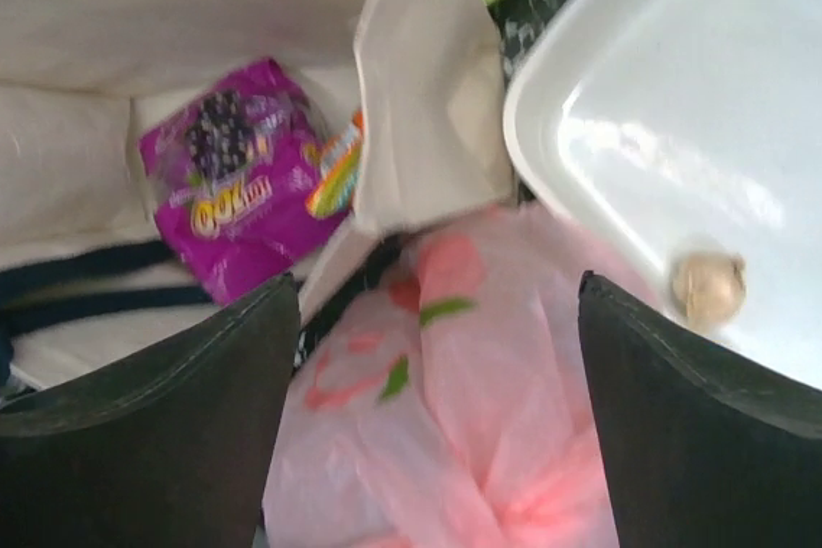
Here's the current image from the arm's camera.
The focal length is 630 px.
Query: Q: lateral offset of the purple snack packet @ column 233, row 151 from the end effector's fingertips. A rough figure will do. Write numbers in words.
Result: Left: fifteen centimetres
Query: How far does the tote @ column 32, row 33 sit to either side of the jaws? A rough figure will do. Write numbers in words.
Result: Left: twenty-four centimetres
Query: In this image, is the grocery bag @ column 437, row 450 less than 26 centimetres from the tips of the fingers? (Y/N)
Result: Y
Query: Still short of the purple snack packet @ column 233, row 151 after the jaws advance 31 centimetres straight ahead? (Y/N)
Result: N
